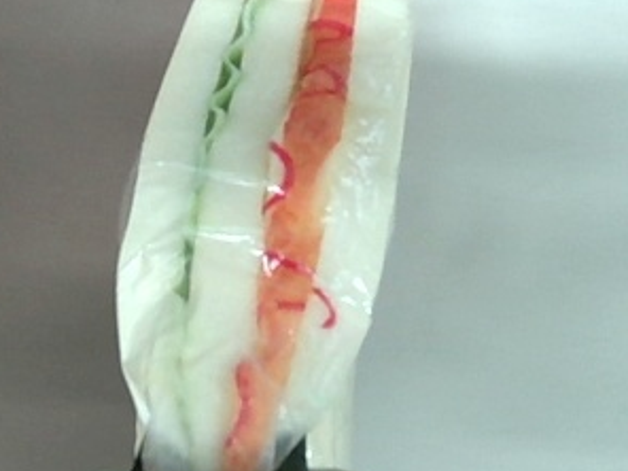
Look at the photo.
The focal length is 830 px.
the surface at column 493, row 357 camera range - 296 mm
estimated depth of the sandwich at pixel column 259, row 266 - 135 mm
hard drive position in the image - no hard drive in view
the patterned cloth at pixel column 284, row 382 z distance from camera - not in view
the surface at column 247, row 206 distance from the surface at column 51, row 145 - 160 mm
